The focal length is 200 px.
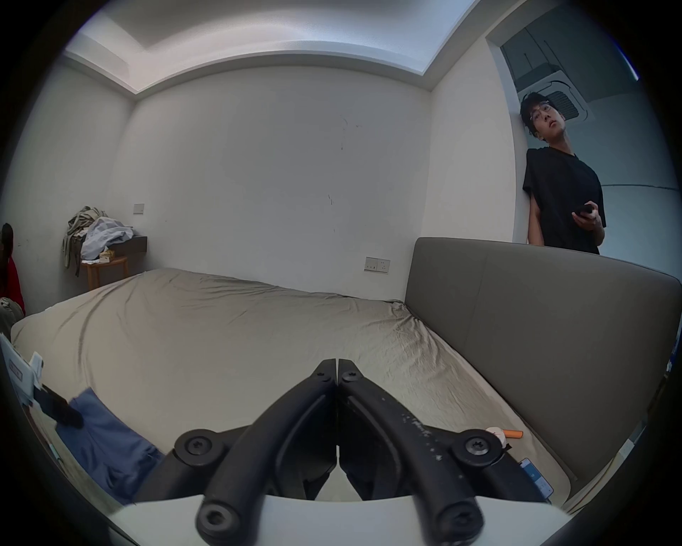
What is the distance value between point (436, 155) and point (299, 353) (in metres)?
1.46

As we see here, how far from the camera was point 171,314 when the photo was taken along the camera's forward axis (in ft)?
2.16

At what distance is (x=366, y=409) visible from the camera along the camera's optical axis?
0.07m

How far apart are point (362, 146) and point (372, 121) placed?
24.2 cm

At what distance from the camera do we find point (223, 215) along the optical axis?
125.5 cm

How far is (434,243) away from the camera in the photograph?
1.07 m

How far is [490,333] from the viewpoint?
1.831 ft

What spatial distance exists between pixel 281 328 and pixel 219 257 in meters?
0.89

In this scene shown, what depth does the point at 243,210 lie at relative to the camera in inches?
49.66

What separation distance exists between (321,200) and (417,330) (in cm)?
99.7

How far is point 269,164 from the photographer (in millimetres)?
1217

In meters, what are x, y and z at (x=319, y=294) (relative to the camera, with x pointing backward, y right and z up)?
(-1.349, -0.143, -0.140)

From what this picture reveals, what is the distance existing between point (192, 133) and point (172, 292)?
132.6 centimetres

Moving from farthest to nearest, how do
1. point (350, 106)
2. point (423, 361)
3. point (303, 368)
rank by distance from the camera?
point (350, 106)
point (423, 361)
point (303, 368)

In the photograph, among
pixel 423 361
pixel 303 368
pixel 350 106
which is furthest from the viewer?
pixel 350 106

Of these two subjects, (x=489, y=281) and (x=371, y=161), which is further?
(x=371, y=161)

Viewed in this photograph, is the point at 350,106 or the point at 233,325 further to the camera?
the point at 350,106

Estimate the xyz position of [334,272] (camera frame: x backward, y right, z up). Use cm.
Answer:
(-138.1, -4.3, 0.6)

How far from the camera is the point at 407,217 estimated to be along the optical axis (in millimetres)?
1338

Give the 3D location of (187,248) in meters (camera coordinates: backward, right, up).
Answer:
(-1.272, -1.197, 0.198)

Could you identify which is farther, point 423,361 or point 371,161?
point 371,161

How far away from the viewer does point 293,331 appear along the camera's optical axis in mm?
792

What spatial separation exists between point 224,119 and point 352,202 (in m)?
1.25
